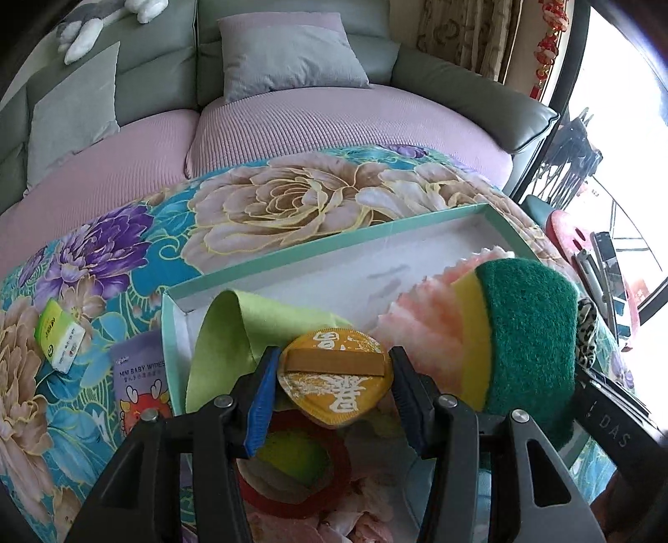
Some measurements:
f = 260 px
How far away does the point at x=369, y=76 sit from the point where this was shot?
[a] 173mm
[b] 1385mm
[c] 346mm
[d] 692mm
[d] 692mm
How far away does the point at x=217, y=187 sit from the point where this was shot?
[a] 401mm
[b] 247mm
[b] 247mm
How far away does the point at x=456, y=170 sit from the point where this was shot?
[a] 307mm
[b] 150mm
[a] 307mm
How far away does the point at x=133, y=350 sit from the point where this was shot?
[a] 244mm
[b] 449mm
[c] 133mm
[c] 133mm
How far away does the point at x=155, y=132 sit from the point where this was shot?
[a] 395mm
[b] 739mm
[a] 395mm
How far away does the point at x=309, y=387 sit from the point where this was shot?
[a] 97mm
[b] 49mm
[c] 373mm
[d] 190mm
[a] 97mm
